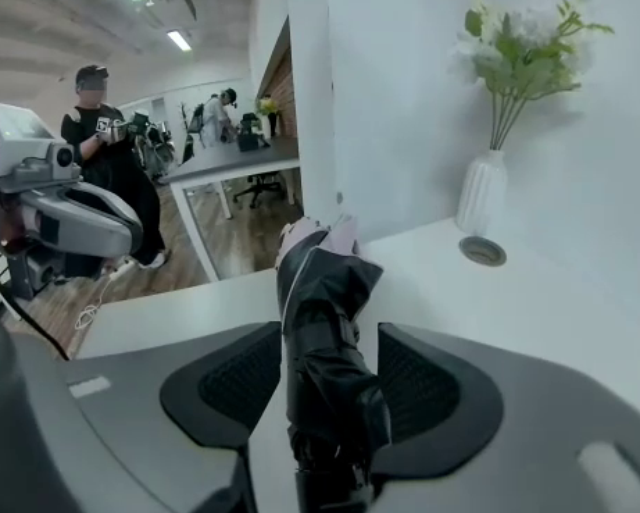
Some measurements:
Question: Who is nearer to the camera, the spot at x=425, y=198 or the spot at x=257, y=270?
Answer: spot at x=425, y=198

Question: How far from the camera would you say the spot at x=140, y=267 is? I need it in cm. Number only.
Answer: 151.6

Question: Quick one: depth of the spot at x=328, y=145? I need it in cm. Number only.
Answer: 40.5

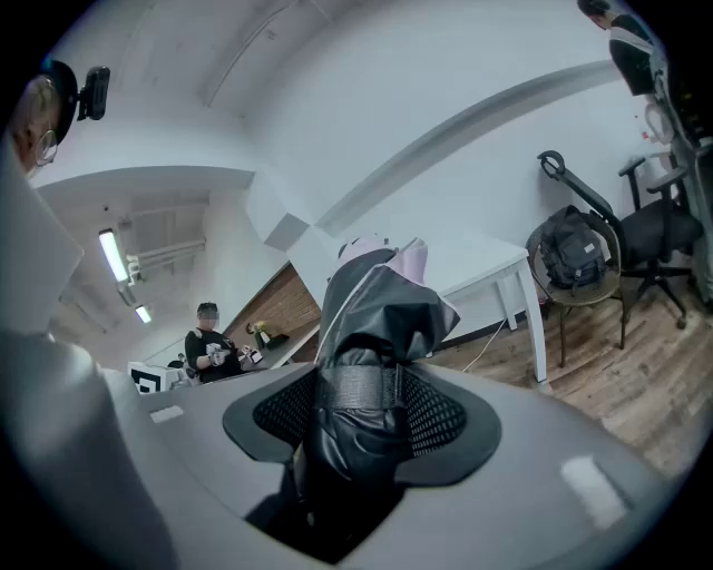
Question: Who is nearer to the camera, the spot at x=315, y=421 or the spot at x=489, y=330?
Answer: spot at x=315, y=421

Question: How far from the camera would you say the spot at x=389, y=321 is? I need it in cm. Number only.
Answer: 8.4

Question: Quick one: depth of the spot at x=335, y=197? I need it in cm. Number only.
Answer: 111.9

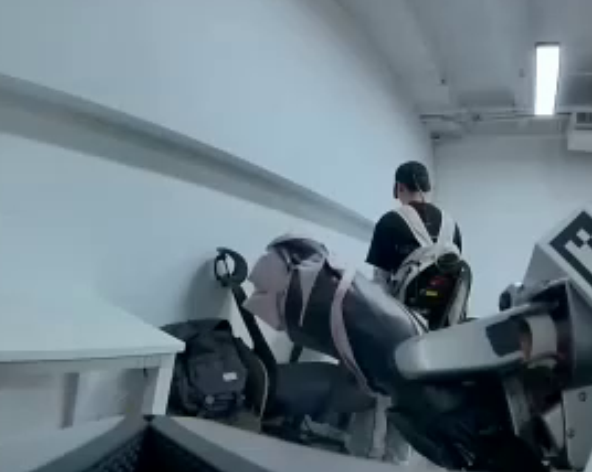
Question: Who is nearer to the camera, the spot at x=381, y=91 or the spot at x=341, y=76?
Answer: spot at x=341, y=76

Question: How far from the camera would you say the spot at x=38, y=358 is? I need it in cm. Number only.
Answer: 49.0

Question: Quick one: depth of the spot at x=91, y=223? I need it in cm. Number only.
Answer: 111.6

